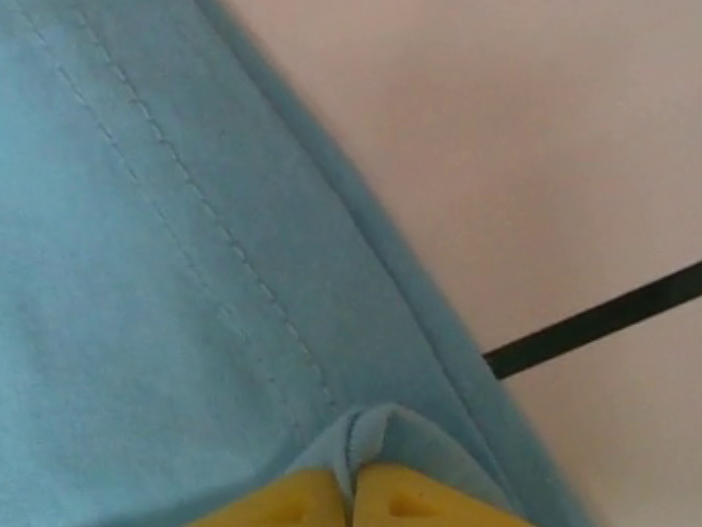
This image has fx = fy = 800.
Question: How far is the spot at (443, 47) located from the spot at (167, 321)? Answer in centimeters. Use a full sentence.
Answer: Measured point to point, the spot at (443, 47) and the spot at (167, 321) are 5.5 centimeters apart.

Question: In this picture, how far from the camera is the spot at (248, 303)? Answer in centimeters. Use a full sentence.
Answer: The spot at (248, 303) has a depth from the camera of 11.1 centimeters.

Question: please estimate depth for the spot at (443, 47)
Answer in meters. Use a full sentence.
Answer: From the viewpoint of this photo, the spot at (443, 47) is 0.108 meters away.

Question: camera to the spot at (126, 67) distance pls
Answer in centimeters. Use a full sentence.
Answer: The distance between the lens and the spot at (126, 67) is 11.9 centimeters.

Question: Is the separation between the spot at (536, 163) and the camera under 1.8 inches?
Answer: no

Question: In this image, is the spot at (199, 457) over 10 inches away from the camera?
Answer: no

